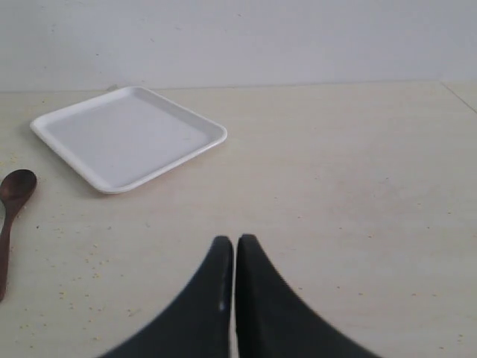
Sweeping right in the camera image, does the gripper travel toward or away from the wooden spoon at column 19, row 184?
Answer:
Away from.
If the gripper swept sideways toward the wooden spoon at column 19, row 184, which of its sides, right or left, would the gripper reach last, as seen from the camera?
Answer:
Left.
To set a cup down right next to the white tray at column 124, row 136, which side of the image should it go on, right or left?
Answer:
Left.
